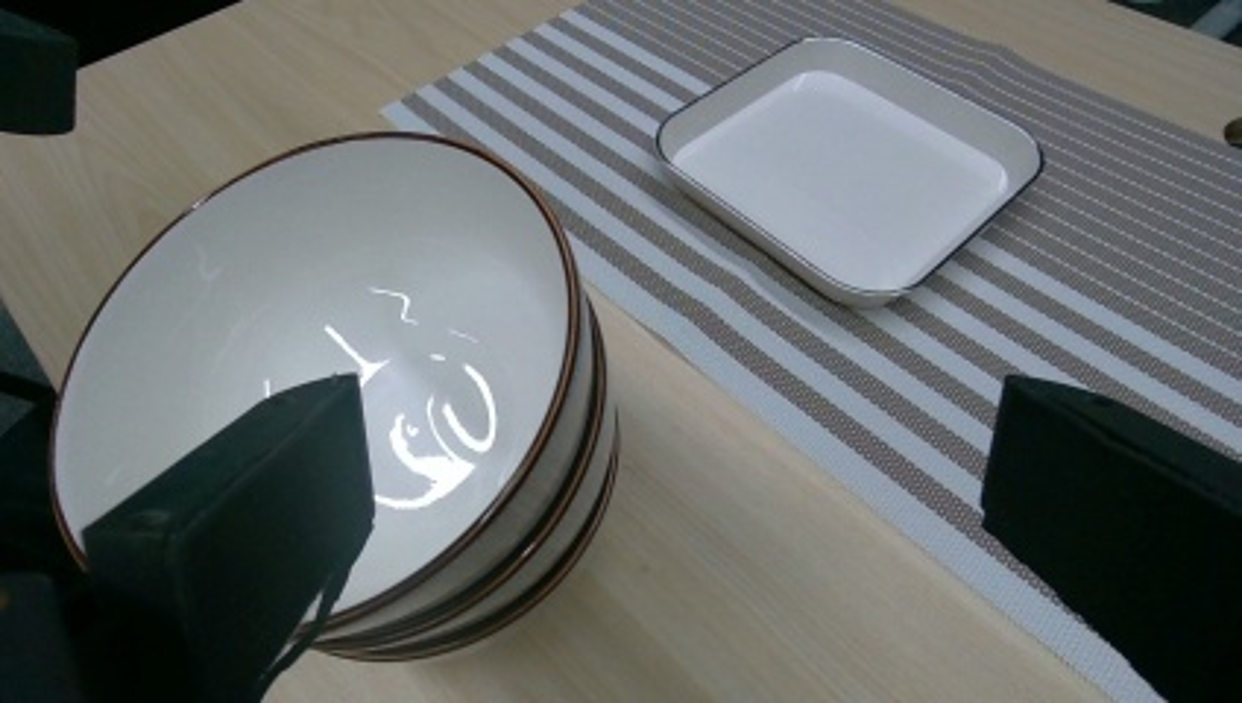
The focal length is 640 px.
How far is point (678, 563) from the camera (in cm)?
22.4
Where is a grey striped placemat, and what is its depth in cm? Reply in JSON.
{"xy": [1088, 294], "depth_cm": 28.4}
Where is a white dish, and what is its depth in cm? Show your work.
Location: (850, 165)
Edges: (736, 76), (964, 241)
Span in pixels = √((964 - 736)² + (241 - 76)²) = 281 px
Real span ≈ 14.8 cm
Distance = focal length × real span / span in pixels = 640 × 14.8 / 281 = 33.7 cm
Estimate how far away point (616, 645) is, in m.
0.210
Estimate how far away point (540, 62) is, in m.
0.389
